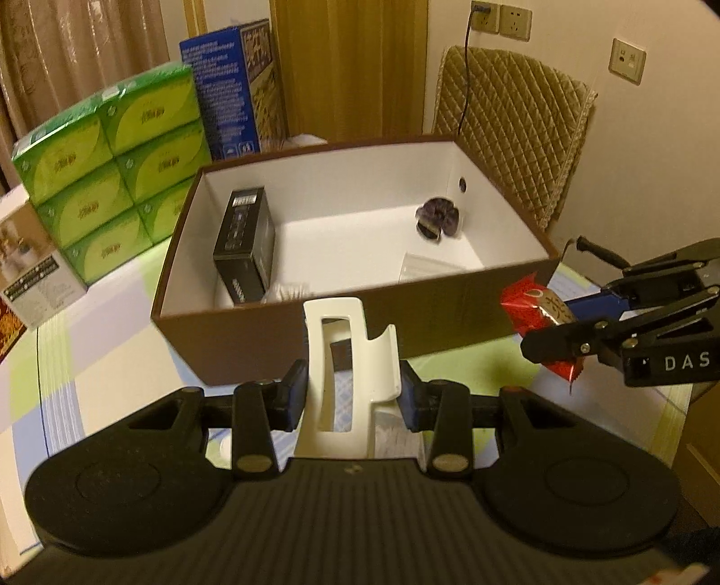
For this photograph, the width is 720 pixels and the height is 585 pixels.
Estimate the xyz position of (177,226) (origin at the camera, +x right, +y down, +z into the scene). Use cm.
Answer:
(-17.1, -5.8, 29.3)

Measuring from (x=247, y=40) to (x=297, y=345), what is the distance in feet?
1.36

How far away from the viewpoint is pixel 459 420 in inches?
3.06

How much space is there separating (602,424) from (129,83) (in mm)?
661

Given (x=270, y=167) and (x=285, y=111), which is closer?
(x=270, y=167)

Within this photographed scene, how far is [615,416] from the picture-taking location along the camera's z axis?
0.814ft

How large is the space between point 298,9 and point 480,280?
62.3cm

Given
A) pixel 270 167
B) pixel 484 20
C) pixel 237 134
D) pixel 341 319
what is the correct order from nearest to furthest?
pixel 341 319 < pixel 270 167 < pixel 237 134 < pixel 484 20

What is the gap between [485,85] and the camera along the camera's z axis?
27.27 inches

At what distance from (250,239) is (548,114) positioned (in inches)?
28.34

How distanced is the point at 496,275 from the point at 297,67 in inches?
23.36

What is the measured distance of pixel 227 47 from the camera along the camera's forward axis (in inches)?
13.36

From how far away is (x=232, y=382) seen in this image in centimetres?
30.2

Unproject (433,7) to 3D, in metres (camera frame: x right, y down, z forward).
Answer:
(0.227, -0.781, 0.681)

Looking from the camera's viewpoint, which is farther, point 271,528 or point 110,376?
point 110,376

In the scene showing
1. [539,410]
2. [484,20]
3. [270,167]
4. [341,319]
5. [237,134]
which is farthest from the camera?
[484,20]

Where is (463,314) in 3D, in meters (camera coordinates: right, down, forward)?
(0.096, 0.025, 0.278)

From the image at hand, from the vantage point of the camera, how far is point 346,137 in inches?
31.01

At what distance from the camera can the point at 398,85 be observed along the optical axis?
804 millimetres

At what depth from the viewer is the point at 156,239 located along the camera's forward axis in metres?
0.45

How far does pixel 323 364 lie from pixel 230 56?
42.5 cm

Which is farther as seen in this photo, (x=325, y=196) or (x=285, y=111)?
(x=285, y=111)

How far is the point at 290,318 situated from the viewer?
23.8 cm
